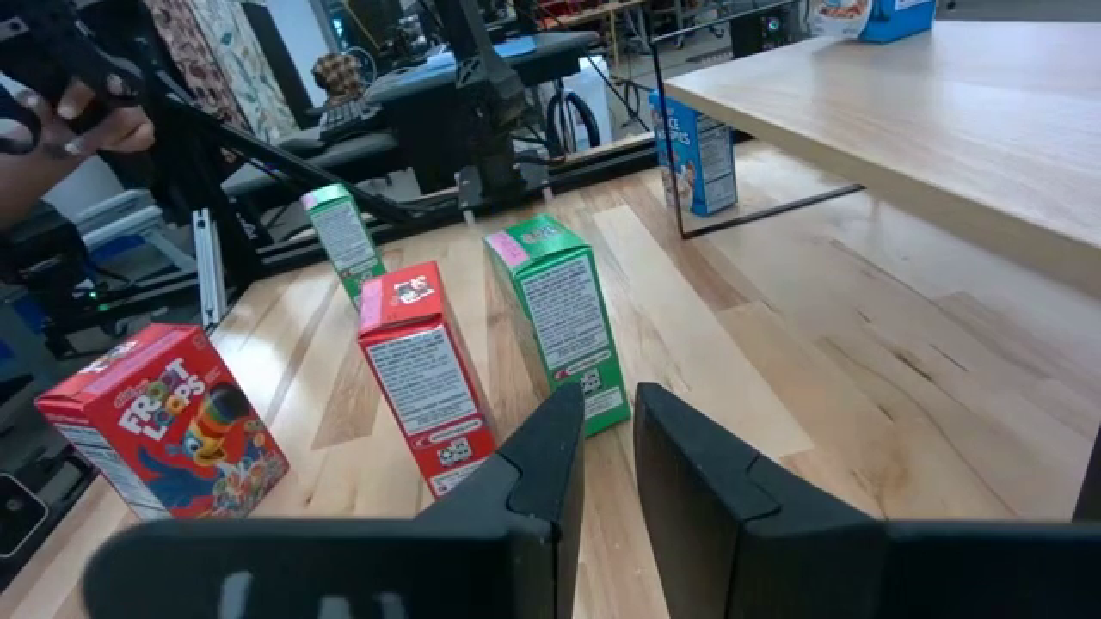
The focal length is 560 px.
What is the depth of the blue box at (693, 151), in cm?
55.2
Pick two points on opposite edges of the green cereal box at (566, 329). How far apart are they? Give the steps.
Actual size ≈ 13.2 cm
Edges: (529, 221), (600, 429)
Size in the image = √((600 − 529)² + (429 − 221)²) = 220 px
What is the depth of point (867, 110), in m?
0.268
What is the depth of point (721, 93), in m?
0.370
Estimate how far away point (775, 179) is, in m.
0.608
